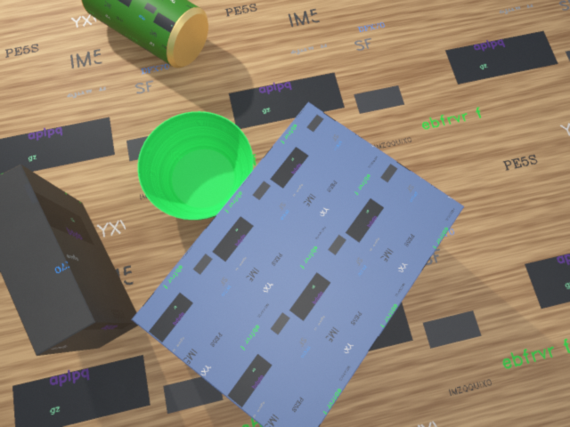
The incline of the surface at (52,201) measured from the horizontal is 90 degrees.
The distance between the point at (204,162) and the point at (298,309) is 20.1 cm.
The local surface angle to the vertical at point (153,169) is 29 degrees.
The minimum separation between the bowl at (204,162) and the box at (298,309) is 0.7 cm.
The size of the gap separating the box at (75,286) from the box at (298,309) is 2.1 cm.
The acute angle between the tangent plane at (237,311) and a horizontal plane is 0 degrees.
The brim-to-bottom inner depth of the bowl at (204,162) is 4.0 cm.
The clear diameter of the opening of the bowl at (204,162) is 10.6 cm.
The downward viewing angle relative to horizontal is 75 degrees.
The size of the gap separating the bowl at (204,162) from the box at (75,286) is 6.4 cm.
